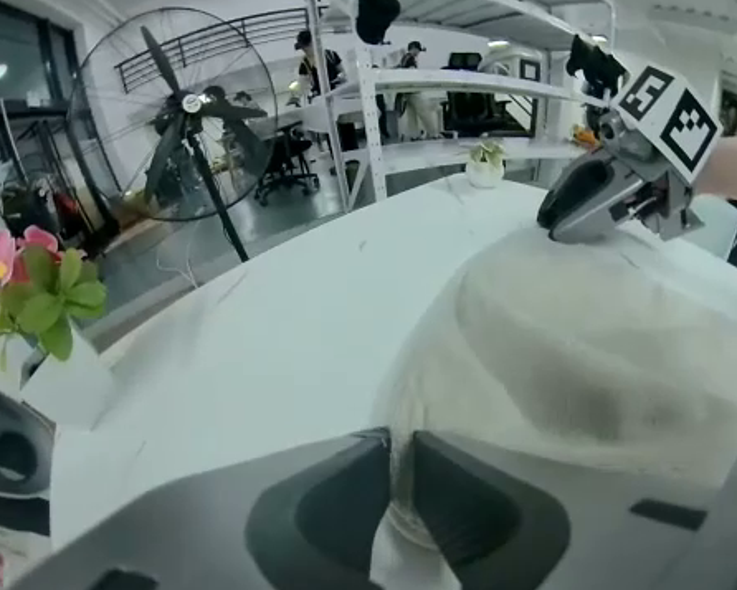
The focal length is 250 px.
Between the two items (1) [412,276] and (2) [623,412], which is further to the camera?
(1) [412,276]

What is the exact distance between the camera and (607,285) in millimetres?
155

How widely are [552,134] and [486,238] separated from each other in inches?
100.03

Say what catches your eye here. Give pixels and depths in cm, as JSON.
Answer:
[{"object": "cloth", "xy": [613, 361], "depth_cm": 11.1}]

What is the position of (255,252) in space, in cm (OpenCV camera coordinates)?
(-73.8, -28.3, 158.0)

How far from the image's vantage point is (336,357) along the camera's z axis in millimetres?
155

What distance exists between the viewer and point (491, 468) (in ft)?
0.201

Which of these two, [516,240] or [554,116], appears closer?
[516,240]

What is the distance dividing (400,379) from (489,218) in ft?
0.779

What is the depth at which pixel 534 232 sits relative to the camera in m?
0.232

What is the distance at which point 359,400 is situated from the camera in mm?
129

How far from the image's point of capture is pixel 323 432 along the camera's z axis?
0.385 feet

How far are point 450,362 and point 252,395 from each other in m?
0.122

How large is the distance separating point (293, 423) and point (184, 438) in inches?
2.99

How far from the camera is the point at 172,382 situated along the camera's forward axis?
160 millimetres

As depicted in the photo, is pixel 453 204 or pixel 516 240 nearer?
pixel 516 240

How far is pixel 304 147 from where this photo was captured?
2142 mm

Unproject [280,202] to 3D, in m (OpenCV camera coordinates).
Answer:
(-0.782, -0.813, 2.116)
